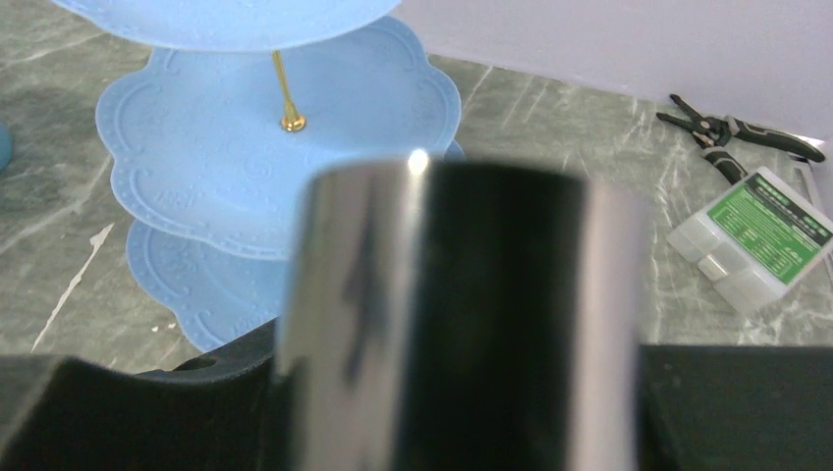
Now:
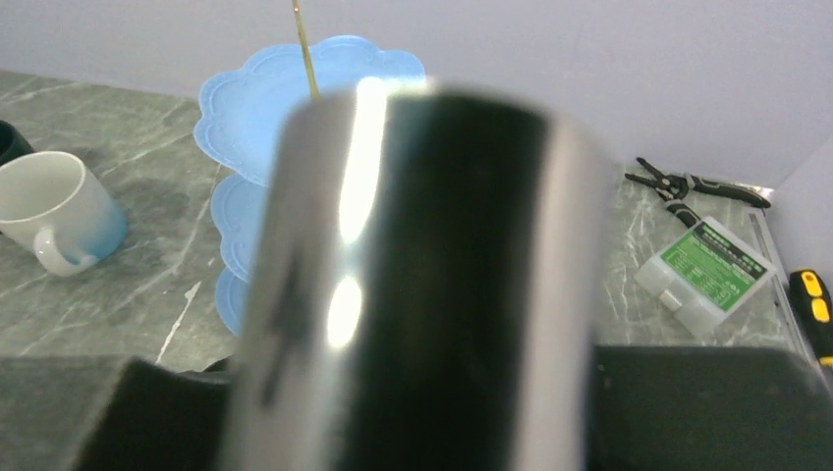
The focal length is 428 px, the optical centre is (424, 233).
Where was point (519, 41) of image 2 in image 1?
out of view
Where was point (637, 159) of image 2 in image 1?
[670, 96]
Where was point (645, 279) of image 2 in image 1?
[682, 240]
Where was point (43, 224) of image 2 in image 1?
out of view
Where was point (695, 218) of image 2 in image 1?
[740, 169]
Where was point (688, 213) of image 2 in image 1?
[731, 163]
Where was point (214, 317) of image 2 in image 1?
[127, 272]
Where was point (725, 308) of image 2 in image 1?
[785, 280]
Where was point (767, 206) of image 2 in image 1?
[821, 160]
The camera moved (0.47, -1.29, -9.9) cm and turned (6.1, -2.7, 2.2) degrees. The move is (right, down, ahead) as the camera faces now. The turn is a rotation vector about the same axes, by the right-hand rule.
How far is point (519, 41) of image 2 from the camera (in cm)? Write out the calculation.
Match in image 1: out of view, so can't triangulate
Depth by eye ≈ 47.1 cm
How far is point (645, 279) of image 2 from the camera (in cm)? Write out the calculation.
Match in image 1: (682, 240)
Lens distortion: small
Without the rotation = (682, 240) rotated by (-6.1, 2.7, -2.2) degrees = (713, 276)
Shift in x = 713 - 645 = 68 px
Pixels from centre = 713 - 424 = 289 px
Depth = (focal length · move right - pixels from centre · move ahead) / shift = (428 · 0.47 - 289 · (-9.9)) / 68 = (201.16 - (-2861.1)) / 68 = 3062.26 / 68 = 45.0 cm
